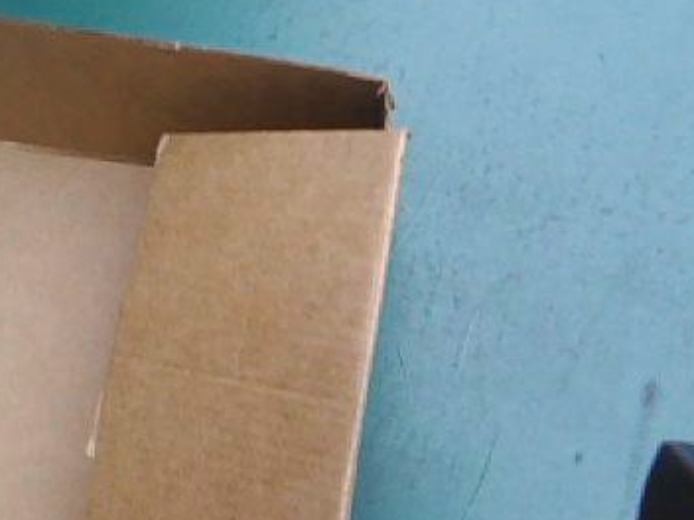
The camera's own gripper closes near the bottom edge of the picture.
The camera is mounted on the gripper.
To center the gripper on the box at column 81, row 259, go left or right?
left
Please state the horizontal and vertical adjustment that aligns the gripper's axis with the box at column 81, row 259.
left: 8.1 cm; down: 7.6 cm
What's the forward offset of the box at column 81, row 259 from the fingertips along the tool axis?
approx. 27.8 cm
